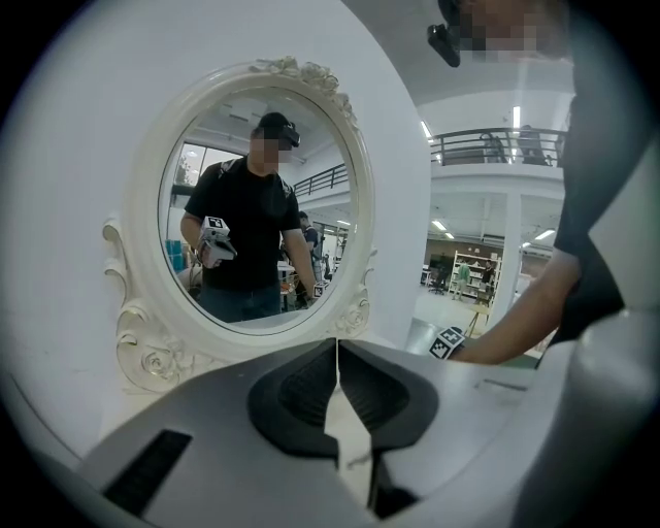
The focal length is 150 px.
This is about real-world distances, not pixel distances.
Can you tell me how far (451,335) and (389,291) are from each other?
32.4 cm

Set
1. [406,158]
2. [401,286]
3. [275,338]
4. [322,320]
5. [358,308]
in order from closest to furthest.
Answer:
[275,338] → [322,320] → [358,308] → [406,158] → [401,286]

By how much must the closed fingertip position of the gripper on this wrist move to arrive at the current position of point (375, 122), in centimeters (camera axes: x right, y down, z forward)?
(14.1, -53.7, 30.5)

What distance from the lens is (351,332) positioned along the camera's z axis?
1.645 feet

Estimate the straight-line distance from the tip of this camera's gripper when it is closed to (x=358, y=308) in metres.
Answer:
0.42

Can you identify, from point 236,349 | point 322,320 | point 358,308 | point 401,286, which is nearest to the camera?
point 236,349

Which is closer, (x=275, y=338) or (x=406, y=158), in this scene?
(x=275, y=338)

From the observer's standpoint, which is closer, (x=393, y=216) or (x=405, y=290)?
(x=393, y=216)

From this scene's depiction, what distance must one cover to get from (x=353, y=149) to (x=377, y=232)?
26.9 cm

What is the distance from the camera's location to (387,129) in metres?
0.47

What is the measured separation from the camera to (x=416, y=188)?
735mm

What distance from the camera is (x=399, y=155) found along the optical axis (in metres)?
0.55

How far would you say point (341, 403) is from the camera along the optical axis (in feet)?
1.12

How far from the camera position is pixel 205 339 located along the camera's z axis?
0.21 metres

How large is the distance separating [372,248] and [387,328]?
1.620 ft

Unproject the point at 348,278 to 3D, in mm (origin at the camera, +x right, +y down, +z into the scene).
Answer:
(46, 47, 458)

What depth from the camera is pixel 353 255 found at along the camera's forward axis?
46.7cm

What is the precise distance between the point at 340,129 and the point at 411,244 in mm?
656

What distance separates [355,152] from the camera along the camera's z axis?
0.38 meters

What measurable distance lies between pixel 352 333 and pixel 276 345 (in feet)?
0.91

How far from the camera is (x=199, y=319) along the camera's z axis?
0.704ft

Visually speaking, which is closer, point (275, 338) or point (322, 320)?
point (275, 338)

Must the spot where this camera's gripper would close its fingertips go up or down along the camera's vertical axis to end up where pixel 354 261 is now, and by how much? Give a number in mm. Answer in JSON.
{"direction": "up", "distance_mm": 59}

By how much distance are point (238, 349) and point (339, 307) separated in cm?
27.9

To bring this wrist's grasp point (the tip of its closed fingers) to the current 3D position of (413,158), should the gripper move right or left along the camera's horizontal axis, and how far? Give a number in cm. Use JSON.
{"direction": "right", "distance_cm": 41.2}

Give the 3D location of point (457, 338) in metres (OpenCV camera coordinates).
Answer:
(0.359, 0.218, 0.351)

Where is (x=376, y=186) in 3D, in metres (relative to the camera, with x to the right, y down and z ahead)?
(0.143, -0.249, 0.461)
